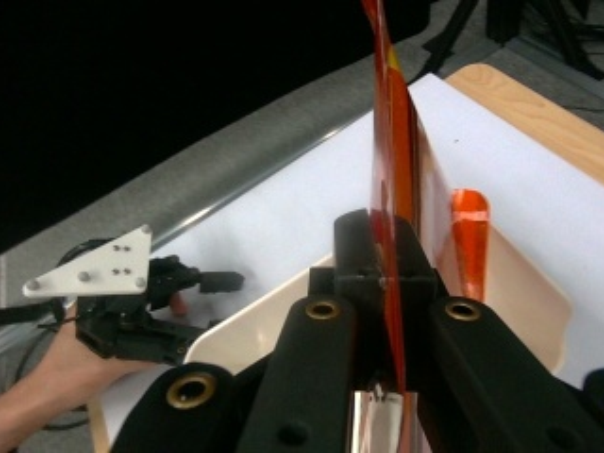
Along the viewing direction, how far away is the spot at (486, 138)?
Around 423 mm.
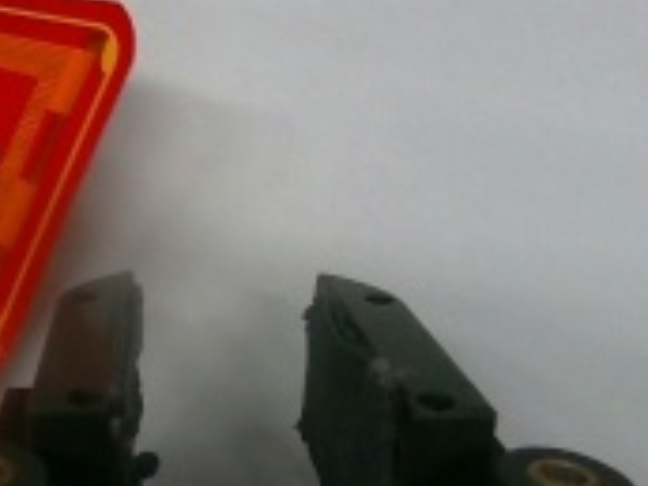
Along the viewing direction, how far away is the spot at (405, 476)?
Around 74 mm.
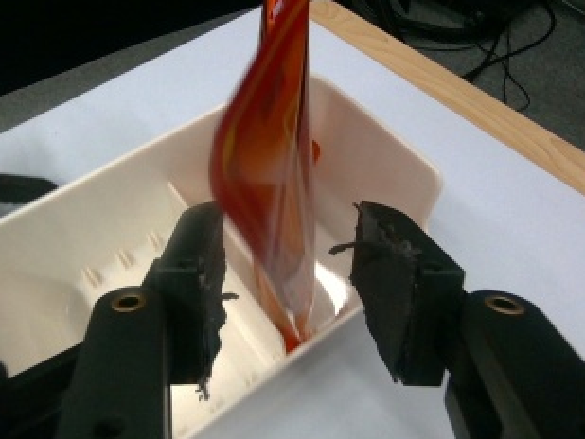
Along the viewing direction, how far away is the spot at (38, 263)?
Around 238 mm.
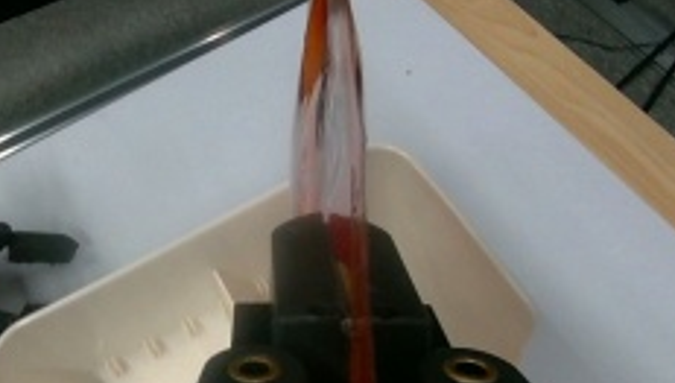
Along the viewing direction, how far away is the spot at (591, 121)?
Around 486 mm.
